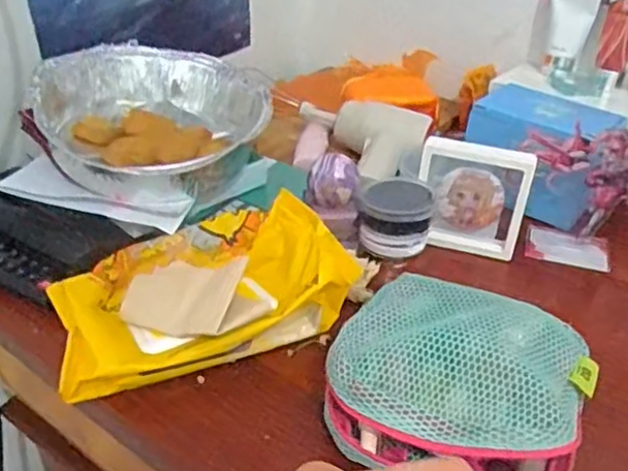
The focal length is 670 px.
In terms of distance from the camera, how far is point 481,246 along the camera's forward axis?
22.04 inches

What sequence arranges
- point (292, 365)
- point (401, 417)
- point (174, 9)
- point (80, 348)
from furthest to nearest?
point (174, 9), point (292, 365), point (80, 348), point (401, 417)

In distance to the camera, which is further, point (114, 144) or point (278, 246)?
point (114, 144)

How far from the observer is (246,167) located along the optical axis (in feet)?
1.876

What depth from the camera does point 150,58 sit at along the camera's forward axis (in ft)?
2.067

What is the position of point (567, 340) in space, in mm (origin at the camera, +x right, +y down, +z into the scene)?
(158, 66, 415)

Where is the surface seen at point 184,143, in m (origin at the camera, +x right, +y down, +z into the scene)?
(-0.109, -0.076, 0.570)

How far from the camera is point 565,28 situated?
698mm

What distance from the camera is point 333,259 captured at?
463 millimetres

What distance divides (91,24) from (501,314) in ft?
1.500

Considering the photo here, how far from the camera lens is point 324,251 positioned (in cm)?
47.2

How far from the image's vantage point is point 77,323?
0.427 m

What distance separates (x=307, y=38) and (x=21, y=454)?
1.992 feet

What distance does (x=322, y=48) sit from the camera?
871 millimetres

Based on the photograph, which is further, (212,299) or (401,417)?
(212,299)

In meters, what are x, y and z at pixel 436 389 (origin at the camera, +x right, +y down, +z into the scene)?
(0.069, 0.088, 0.374)

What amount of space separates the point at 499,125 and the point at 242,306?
314 millimetres

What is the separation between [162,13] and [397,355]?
477 mm

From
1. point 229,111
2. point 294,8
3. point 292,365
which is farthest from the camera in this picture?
point 294,8

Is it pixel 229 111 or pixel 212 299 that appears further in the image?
pixel 229 111

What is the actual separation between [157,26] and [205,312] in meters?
0.393

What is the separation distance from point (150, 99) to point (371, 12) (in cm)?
34.9

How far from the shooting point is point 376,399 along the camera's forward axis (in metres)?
0.365
